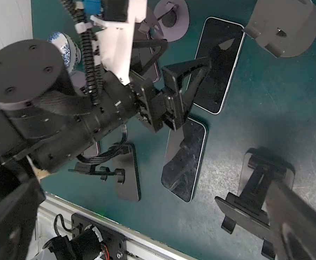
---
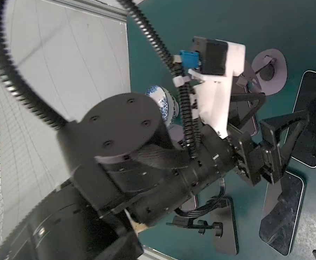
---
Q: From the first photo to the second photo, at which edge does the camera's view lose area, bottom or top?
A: bottom
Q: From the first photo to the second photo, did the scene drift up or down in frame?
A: down
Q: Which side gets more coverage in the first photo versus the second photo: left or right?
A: right
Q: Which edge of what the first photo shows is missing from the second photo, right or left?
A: right
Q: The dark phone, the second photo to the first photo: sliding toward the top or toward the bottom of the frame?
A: toward the top
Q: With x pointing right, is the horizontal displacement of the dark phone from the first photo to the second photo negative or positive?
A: positive
